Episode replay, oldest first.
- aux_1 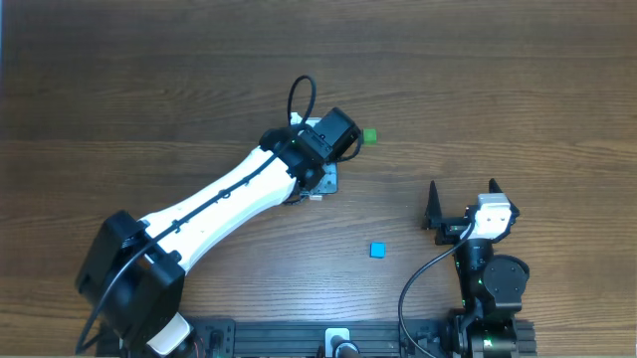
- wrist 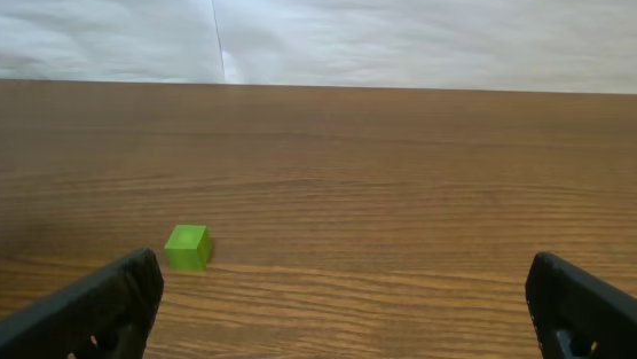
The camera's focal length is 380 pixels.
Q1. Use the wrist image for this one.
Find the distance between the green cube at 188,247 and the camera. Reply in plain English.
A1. Its depth is about 29.5 cm.

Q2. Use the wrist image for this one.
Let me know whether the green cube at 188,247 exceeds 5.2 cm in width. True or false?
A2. False

